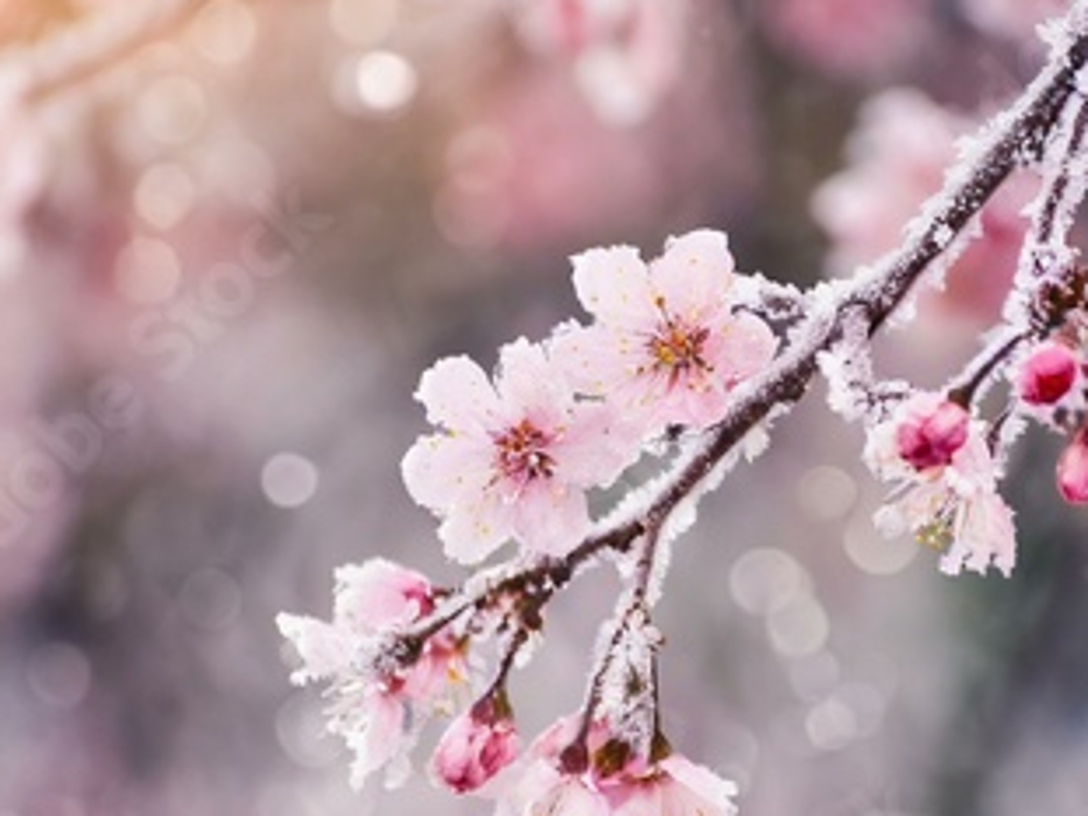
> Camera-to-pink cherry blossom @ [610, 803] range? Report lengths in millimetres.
Roughly 366mm from the viewpoint.
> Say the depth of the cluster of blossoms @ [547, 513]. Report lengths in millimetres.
Estimated at 360mm.
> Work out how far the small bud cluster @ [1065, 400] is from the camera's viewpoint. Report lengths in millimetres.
340mm, roughly.
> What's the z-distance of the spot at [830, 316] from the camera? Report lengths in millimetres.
Looks like 350mm.
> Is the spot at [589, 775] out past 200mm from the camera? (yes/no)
Yes.
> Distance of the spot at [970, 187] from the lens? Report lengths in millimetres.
Approximately 351mm.
